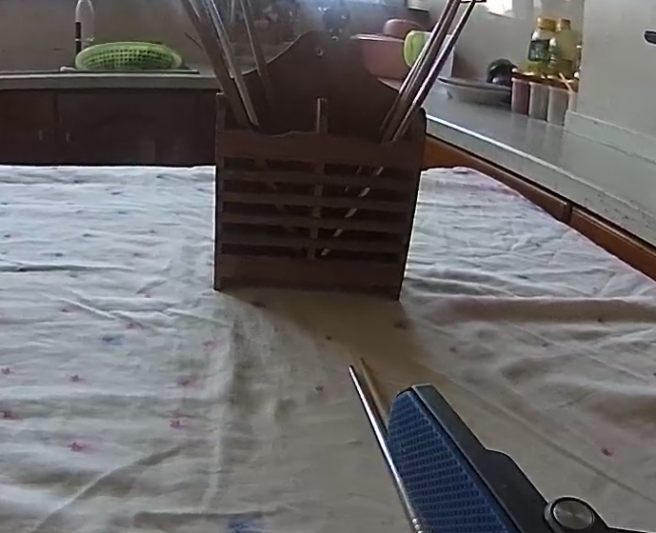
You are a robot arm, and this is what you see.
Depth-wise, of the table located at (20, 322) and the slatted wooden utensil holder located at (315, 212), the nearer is the table.
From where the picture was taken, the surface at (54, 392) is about 0.270 m away.
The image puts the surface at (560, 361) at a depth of 0.374 m.
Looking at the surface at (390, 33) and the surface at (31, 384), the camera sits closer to the surface at (31, 384).
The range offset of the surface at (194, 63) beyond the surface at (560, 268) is 1.254 m.
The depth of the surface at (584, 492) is 0.256 m.
